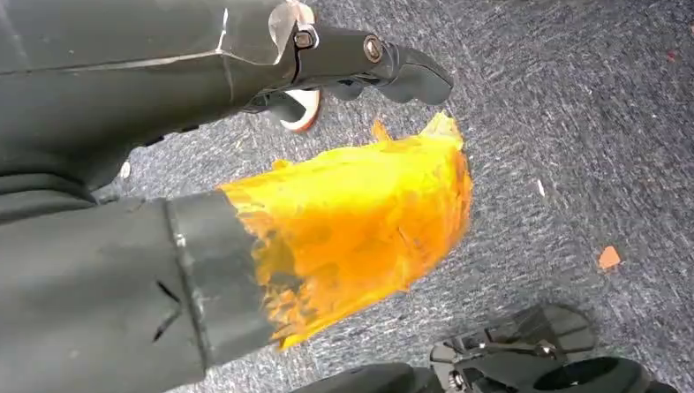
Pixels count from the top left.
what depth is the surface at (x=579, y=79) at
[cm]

Close to 57.2 centimetres.

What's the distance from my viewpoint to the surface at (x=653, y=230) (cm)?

Around 51.3 centimetres.

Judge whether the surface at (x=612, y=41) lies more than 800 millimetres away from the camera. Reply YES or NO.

NO

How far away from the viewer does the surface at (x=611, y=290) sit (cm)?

I'd estimate 53.0 centimetres.

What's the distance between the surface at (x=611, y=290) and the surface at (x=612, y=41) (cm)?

Just about 37.3 centimetres.

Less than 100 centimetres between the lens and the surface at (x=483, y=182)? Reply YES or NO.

YES

